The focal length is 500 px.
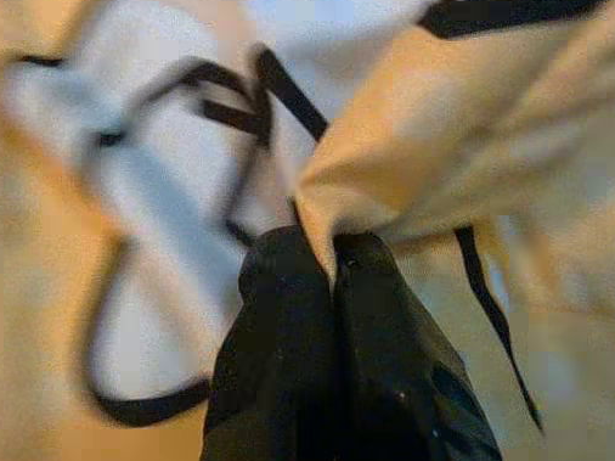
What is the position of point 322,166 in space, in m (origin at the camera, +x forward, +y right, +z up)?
(0.084, 0.002, 0.011)

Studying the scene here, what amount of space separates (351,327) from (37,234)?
3.73 inches

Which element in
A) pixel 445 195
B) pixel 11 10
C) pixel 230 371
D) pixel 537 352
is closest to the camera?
pixel 230 371

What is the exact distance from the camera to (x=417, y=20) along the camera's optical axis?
78 millimetres

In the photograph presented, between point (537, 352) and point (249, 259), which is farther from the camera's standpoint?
point (537, 352)

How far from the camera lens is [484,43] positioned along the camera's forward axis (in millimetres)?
73

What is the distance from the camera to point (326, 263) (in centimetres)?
7.7

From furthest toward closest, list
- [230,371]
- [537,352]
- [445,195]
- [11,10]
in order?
[11,10], [537,352], [445,195], [230,371]

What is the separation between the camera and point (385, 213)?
8.9 cm

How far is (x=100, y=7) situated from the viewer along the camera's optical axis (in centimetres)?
14.1

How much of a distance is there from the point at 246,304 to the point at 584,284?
85 mm

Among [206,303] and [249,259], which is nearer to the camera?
[249,259]

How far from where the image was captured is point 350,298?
0.071m

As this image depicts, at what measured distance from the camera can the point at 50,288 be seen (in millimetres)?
120

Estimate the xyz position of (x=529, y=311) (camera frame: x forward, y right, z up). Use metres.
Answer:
(0.118, 0.051, -0.019)

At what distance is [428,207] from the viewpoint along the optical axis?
9.7cm

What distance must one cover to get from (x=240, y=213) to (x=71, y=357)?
5.4cm

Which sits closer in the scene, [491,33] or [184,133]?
[491,33]

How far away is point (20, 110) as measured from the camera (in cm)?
12.8

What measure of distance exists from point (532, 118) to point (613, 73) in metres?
0.013

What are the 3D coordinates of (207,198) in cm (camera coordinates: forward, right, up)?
(11.9, -2.4, 0.8)

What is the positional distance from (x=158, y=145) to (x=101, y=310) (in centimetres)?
4.4

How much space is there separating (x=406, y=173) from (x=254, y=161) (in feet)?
0.149
